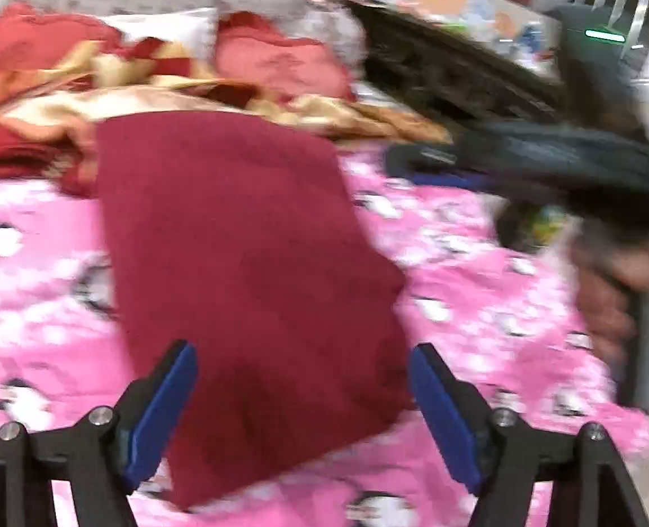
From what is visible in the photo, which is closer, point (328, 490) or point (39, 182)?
point (328, 490)

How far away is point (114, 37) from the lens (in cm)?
44.9

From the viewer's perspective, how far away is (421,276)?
0.378 meters

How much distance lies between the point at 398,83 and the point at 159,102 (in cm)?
106.0

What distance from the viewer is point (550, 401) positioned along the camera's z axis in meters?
0.306

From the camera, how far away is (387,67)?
3.711 feet

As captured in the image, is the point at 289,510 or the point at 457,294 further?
the point at 457,294

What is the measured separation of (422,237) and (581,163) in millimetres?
295

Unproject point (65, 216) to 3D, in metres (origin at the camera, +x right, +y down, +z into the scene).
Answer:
(-0.211, -0.038, 0.223)

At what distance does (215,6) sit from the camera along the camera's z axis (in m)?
0.666

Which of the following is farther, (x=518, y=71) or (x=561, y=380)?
(x=518, y=71)

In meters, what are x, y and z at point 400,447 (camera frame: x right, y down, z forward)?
(0.057, 0.134, 0.222)

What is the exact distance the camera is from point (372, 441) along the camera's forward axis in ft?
0.723

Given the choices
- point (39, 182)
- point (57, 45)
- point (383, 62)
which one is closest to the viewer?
point (39, 182)

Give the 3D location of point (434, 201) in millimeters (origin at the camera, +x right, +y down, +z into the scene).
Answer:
(188, -104, 563)

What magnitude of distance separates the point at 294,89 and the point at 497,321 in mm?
671

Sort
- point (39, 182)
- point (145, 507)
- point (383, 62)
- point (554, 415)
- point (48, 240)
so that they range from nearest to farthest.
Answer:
1. point (145, 507)
2. point (48, 240)
3. point (39, 182)
4. point (554, 415)
5. point (383, 62)

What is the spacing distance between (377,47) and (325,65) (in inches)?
19.09

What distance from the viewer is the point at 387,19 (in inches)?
40.40

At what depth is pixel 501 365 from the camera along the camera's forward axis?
12.65 inches

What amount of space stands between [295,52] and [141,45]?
51.9cm

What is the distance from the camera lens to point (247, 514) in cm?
16.5

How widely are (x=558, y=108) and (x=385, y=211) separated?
2.557ft
